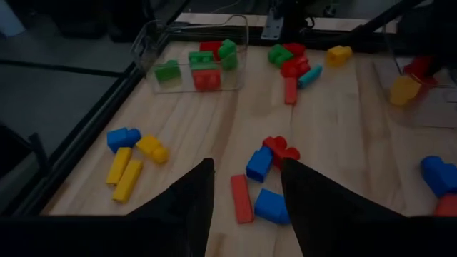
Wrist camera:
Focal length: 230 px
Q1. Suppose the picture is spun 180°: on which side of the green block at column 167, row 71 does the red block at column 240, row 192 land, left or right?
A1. Left

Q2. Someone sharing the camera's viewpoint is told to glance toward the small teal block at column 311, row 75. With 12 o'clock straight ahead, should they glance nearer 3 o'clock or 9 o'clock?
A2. 3 o'clock

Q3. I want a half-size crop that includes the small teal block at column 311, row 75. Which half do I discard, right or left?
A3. Left

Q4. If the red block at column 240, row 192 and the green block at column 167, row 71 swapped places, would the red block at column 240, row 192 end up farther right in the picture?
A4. No

